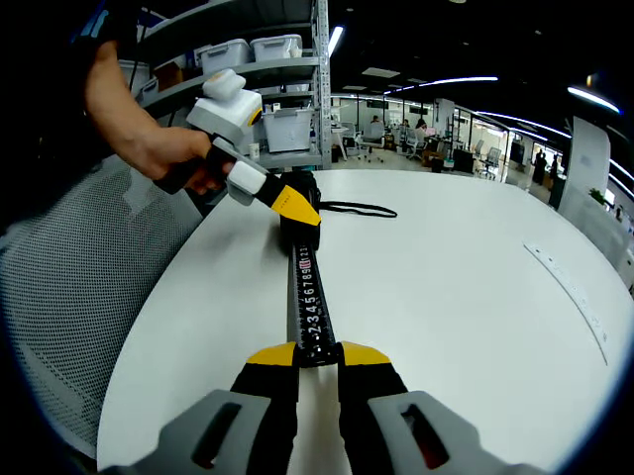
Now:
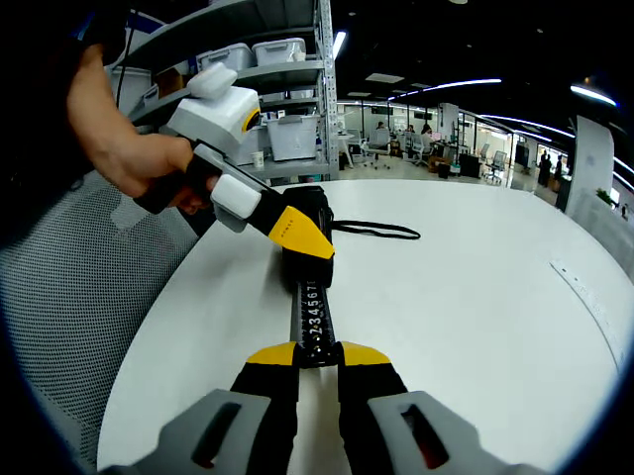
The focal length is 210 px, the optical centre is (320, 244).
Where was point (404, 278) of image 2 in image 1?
[381, 248]
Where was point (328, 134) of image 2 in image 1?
[322, 127]
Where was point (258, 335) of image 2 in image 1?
[258, 289]
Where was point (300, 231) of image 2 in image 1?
[295, 204]
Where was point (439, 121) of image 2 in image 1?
[434, 116]
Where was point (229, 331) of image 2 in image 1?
[234, 286]
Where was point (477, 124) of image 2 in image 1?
[473, 120]
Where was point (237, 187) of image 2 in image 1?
[248, 171]
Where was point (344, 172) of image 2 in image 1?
[337, 164]
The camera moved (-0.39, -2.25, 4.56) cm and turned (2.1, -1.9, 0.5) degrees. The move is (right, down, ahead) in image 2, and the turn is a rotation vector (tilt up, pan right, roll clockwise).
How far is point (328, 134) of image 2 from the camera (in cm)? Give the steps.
Match in image 1: (322, 127)
Lens distortion: too large to triangulate
Depth ≈ 88.1 cm
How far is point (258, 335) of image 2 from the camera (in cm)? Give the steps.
Match in image 1: (258, 289)
Lens distortion: too large to triangulate
Depth ≈ 15.5 cm
